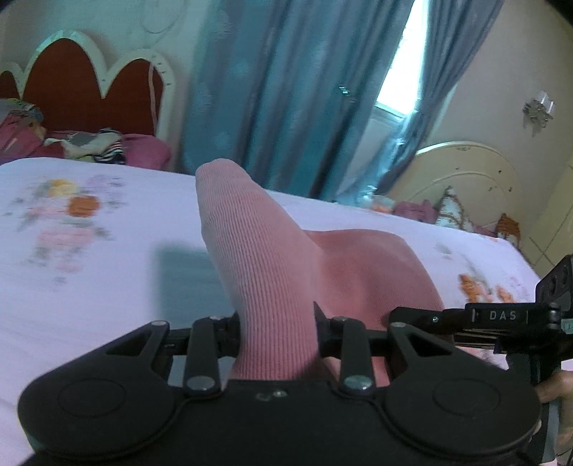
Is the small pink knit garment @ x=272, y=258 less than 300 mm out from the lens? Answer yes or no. Yes
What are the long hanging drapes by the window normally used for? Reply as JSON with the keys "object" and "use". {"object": "curtains", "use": "covering a window to block light and give privacy"}
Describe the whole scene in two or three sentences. A black gripper holds up a piece of pink fabric above a bed covered with a pale, flower-patterned sheet. Behind the bed are long blue curtains beside a bright window, with headboards on both sides of the room. A hand is visible at the right edge, next to a black device.
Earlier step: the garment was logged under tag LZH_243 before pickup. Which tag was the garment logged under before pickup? LZH_243
